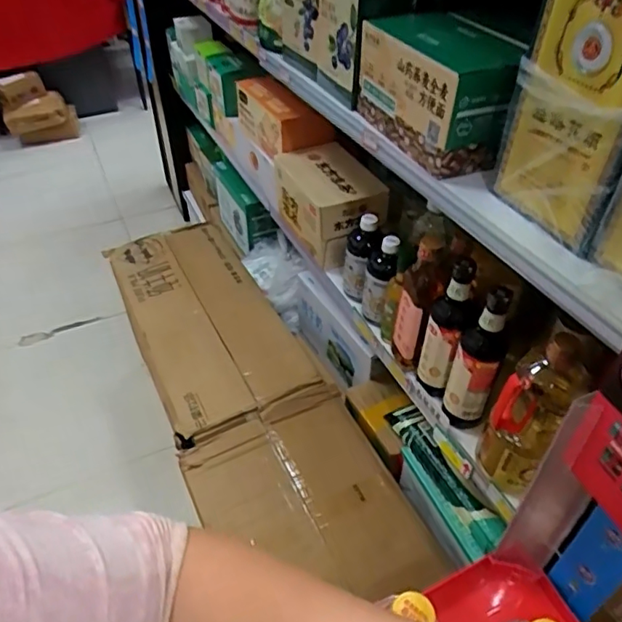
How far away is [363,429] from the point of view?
1040mm

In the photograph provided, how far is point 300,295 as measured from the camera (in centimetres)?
138.1

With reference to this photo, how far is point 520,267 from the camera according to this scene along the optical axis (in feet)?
1.831

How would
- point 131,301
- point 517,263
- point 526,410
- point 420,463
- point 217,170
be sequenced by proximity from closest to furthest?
1. point 517,263
2. point 526,410
3. point 420,463
4. point 131,301
5. point 217,170

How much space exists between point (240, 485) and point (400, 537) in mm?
295

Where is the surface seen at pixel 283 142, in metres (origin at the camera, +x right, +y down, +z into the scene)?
(-0.058, -0.357, 1.148)

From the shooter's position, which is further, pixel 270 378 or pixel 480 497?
pixel 270 378

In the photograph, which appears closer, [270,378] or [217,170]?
[270,378]

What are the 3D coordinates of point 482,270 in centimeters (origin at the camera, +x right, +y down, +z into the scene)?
(26.6, -6.2, 83.6)

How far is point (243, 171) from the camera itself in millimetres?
1424

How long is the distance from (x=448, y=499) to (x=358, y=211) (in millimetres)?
541

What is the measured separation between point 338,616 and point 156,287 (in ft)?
3.799

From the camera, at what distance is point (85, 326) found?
184.8cm

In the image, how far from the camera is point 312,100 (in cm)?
97.0

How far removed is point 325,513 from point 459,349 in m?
0.387

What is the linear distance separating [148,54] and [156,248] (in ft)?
2.876

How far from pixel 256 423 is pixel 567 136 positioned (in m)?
0.718

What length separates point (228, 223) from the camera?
1.709 m

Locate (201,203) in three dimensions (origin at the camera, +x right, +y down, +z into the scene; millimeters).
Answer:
(-407, -399, 2012)

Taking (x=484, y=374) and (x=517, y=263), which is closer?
(x=517, y=263)

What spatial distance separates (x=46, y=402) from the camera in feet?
5.968

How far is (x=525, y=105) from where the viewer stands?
577mm

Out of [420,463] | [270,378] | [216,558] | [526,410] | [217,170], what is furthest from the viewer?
[217,170]
